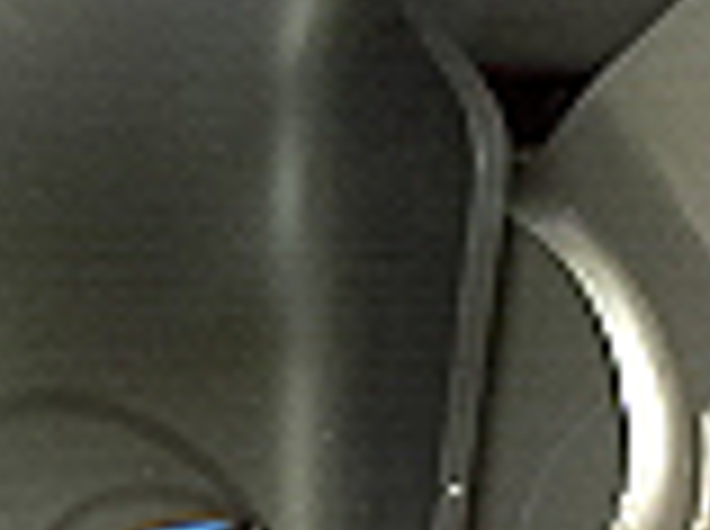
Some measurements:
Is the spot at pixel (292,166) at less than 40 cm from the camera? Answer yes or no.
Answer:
Yes
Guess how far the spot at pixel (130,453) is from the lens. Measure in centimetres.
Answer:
20.3 cm
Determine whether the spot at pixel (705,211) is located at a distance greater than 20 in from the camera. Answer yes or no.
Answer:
No
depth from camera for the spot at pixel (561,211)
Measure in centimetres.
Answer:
19.2 cm
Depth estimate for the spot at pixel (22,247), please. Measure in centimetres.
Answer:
18.0 cm
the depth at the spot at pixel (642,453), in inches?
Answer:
6.9 in
